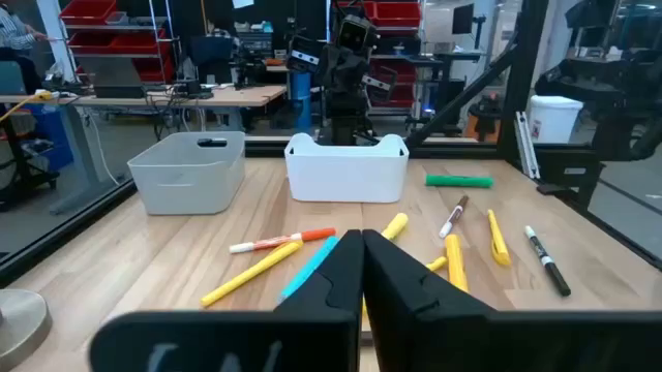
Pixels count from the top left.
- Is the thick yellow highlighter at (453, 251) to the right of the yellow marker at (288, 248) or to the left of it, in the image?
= right
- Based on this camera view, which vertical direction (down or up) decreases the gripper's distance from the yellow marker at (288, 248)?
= down
